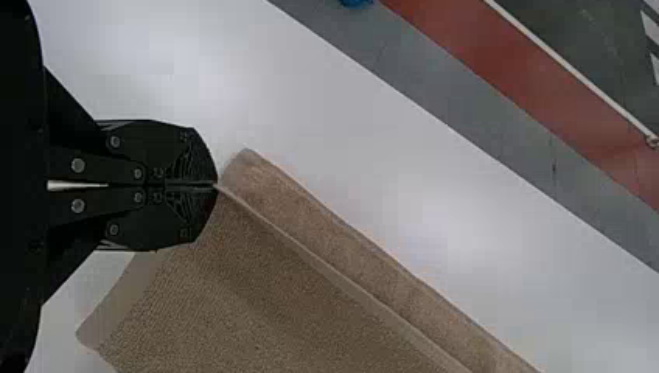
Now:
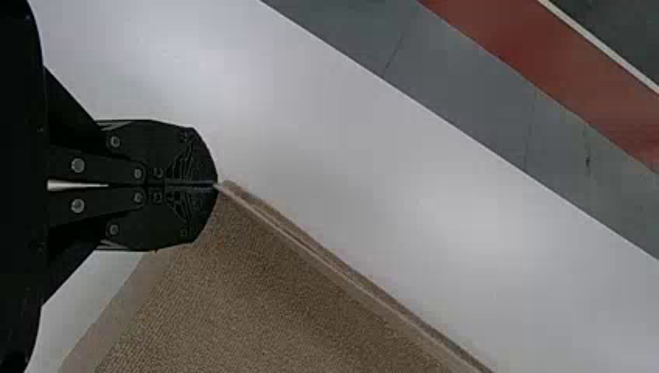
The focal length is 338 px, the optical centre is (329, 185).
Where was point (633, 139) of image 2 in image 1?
[594, 150]
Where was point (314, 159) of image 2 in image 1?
[319, 140]
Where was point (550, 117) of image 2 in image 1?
[521, 127]
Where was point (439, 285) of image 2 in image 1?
[424, 248]
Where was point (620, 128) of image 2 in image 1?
[583, 139]
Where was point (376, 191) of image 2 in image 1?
[371, 169]
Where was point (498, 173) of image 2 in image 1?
[472, 160]
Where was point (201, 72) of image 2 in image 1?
[223, 62]
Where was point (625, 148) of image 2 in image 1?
[587, 158]
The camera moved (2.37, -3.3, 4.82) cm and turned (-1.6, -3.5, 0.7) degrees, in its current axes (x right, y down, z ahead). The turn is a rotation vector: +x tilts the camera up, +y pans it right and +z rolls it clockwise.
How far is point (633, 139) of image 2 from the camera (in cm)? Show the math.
Same point in image 1: (594, 150)
Lens distortion: small
Corrected for the turn = (594, 150) rotated by (1.6, 3.5, -0.7) degrees = (630, 135)
Parallax in y = 135 − 139 = -4 px, too small to triangulate
Estimated depth ≈ 216.2 cm
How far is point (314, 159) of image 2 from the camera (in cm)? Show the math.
Same point in image 1: (319, 140)
Lens distortion: small
Corrected for the turn = (319, 140) rotated by (1.6, 3.5, -0.7) degrees = (339, 130)
Parallax in y = 130 − 159 = -29 px
Pixels from centre = 130 − 185 = -55 px
Depth = (focal length × move down − pixels from centre × move ahead) ÷ parallax = (338 × (-3.3) − (-55) × 4.82) ÷ (-29) = (-1115.4 − (-265.1)) ÷ (-29) = -850.3 ÷ (-29) = 29.3 cm
